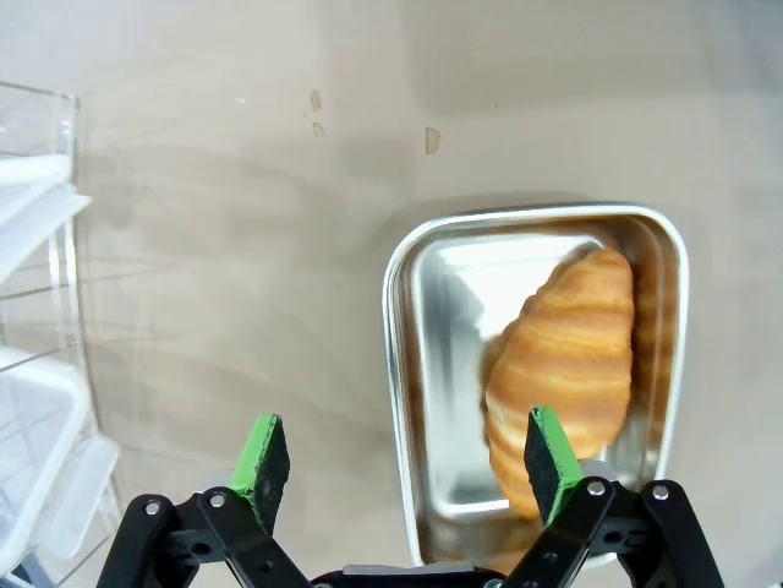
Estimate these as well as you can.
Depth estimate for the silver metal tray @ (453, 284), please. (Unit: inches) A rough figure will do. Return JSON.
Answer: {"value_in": 8}
